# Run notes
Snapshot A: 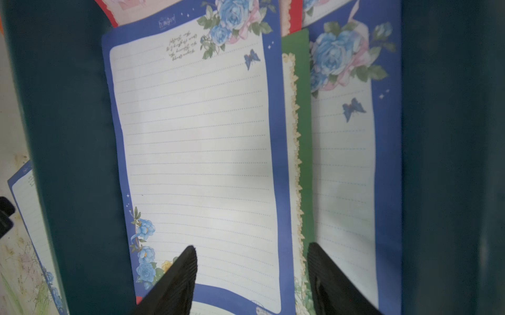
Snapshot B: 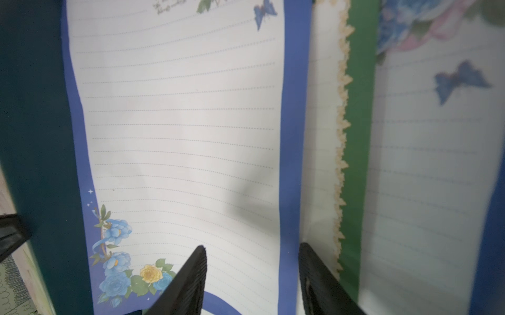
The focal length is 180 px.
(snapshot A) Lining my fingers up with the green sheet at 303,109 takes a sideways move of 3 cm right.
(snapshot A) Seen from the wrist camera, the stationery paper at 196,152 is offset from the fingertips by 5 cm left.
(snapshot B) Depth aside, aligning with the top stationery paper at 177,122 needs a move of 5 cm left and 6 cm up.
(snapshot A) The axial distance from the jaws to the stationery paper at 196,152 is 7 cm.
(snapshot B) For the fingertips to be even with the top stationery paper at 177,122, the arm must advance 4 cm.
